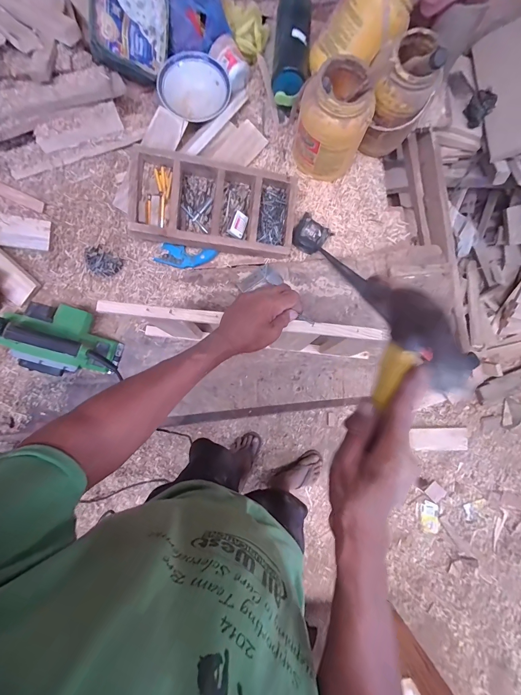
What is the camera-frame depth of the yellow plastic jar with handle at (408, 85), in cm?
68.4
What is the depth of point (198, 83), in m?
0.685
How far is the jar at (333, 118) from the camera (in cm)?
67.9
